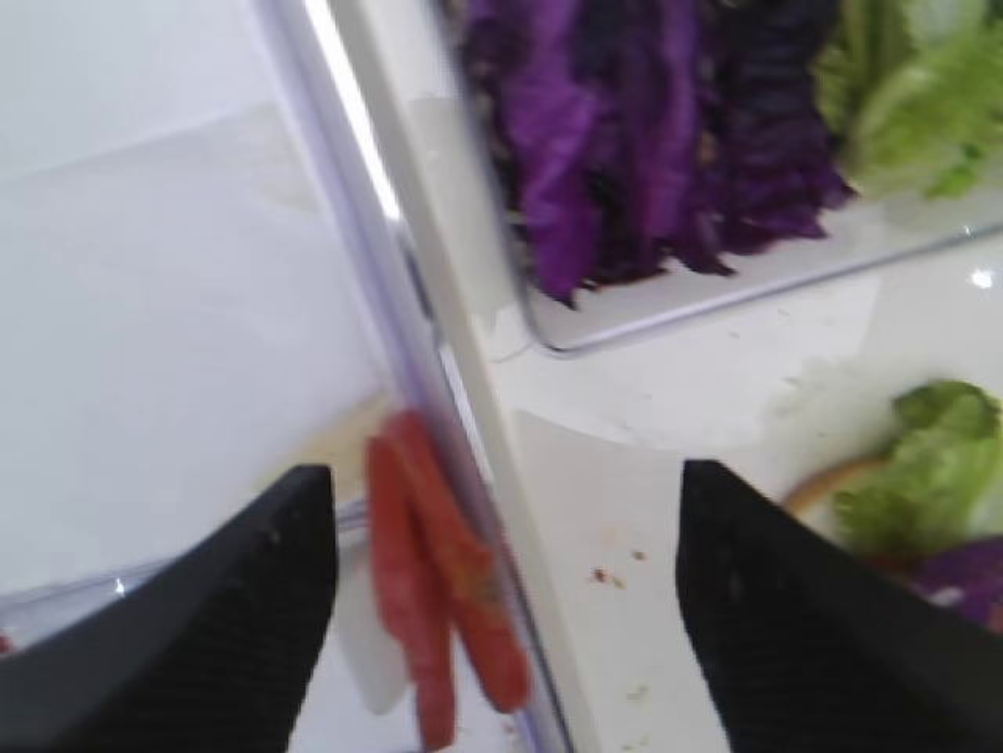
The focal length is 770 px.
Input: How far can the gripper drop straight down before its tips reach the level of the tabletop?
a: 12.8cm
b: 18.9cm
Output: a: 12.8cm
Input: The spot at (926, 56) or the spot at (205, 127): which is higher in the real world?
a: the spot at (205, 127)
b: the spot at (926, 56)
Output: b: the spot at (926, 56)
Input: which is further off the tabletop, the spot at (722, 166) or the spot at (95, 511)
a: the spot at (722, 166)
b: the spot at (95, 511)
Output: a: the spot at (722, 166)
